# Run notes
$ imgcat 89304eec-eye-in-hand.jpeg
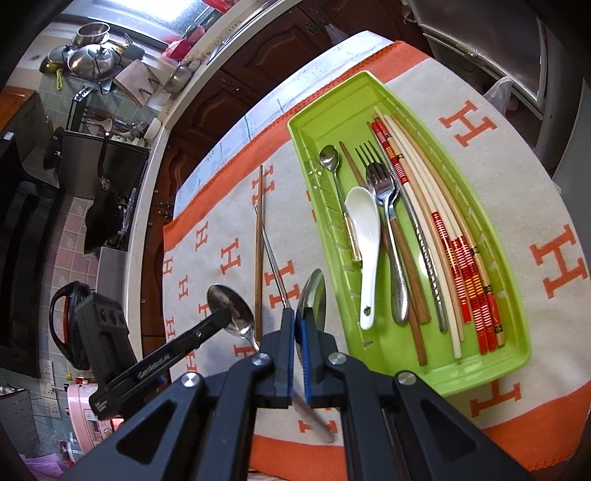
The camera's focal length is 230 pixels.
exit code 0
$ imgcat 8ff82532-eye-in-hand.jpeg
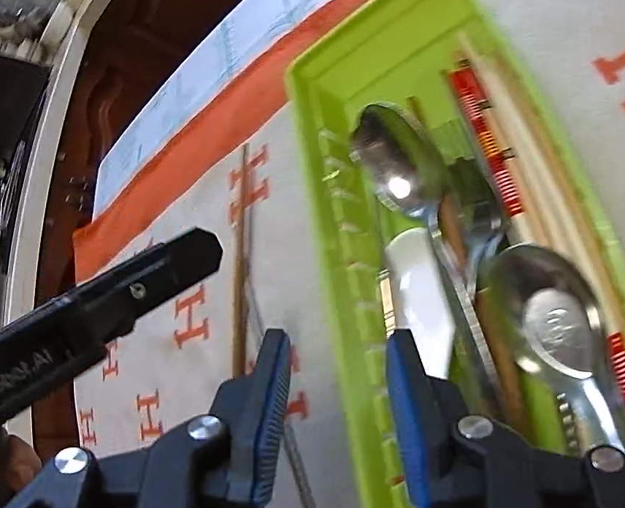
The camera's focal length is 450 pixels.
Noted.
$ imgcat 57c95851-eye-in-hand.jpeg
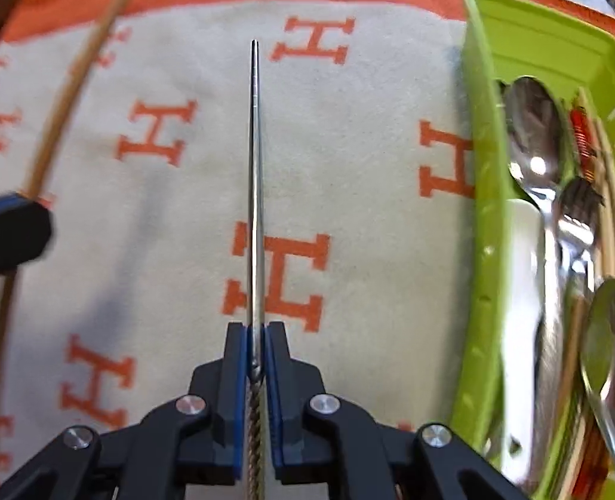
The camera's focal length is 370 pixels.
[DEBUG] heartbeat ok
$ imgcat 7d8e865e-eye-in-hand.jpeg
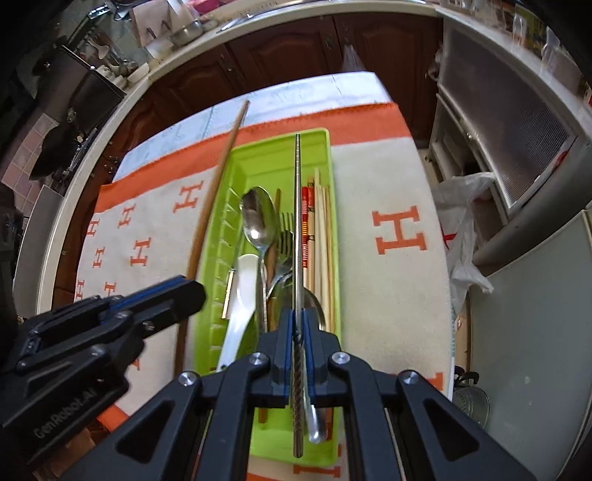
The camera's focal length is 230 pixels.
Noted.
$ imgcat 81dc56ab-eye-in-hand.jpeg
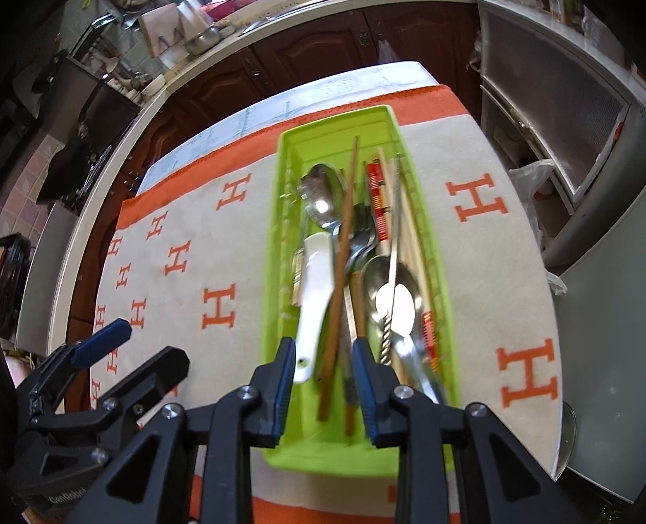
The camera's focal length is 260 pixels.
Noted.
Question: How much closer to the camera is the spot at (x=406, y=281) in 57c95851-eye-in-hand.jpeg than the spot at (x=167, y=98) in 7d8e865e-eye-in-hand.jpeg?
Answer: 47.8 cm

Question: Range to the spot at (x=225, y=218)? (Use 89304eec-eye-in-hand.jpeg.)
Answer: 34.6 cm

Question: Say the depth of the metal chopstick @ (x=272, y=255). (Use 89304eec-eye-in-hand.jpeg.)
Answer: 25.8 cm

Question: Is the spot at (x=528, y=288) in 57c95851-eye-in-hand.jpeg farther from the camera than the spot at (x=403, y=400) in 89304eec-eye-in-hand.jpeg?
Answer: Yes

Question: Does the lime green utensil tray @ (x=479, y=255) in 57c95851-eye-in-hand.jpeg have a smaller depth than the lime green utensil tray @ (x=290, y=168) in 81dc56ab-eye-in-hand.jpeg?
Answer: Yes

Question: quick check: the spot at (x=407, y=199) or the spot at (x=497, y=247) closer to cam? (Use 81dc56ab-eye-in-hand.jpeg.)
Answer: The spot at (x=497, y=247)

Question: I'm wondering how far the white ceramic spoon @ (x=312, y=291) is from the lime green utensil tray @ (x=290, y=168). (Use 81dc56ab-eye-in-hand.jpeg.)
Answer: 12.4 cm

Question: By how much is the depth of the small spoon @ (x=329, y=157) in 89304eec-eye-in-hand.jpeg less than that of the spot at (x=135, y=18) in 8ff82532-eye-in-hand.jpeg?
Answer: 56.0 cm

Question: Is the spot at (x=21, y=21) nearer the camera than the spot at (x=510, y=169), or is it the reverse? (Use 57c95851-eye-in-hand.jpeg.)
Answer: The spot at (x=510, y=169)

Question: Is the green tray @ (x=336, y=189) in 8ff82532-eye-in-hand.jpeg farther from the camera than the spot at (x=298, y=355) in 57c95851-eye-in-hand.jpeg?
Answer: Yes

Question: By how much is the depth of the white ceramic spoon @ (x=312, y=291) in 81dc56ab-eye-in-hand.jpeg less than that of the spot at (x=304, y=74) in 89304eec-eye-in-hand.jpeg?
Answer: 13.4 cm

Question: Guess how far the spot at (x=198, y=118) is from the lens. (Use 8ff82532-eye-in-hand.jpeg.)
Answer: 39.8 cm

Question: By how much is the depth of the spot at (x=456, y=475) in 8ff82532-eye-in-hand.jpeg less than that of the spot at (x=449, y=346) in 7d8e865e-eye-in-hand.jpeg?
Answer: 6.8 cm

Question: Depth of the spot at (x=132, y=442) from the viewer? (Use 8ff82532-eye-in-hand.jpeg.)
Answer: 36.5 cm

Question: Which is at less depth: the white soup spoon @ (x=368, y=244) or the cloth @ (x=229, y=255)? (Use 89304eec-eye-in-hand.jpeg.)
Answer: The white soup spoon

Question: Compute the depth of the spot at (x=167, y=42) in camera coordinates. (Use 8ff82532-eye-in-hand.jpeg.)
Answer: 85.7 cm

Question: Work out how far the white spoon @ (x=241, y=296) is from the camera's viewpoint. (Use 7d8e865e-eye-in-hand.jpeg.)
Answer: 19.7 cm

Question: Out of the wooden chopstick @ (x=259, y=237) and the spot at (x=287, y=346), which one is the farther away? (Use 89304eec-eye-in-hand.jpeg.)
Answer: The wooden chopstick @ (x=259, y=237)

